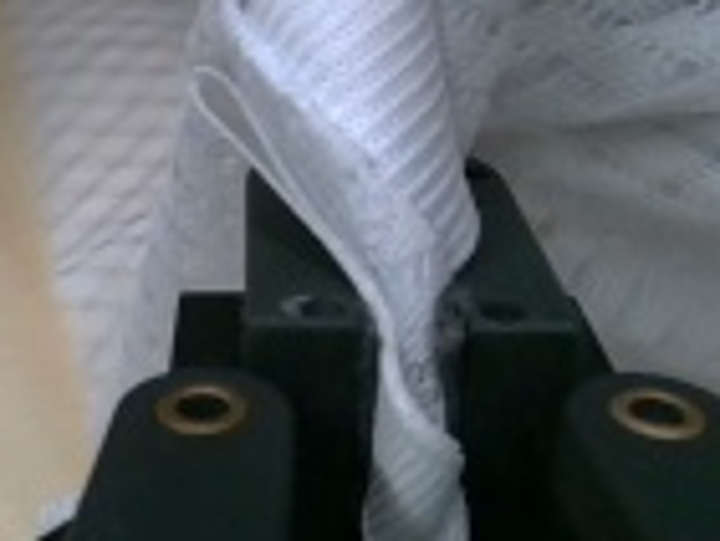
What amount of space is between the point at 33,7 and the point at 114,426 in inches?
5.97

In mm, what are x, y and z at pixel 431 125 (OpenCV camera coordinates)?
(6, -12, 91)

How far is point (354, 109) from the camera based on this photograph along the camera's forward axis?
0.292 ft

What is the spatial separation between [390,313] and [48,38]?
13.8 cm

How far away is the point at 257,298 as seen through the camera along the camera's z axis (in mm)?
79

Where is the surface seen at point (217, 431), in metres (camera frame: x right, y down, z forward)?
(-0.009, 0.010, 0.069)

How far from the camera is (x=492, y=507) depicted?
7.9 cm

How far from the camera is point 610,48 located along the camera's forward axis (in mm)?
119

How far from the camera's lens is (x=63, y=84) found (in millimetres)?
194

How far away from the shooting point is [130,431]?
68 millimetres

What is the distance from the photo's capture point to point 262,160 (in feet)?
0.30

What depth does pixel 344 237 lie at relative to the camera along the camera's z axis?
0.09 metres

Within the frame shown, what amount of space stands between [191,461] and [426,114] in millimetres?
38

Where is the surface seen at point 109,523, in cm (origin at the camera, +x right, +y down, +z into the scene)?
(-1.4, 1.4, 6.1)

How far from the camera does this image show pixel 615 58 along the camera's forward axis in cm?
11.9
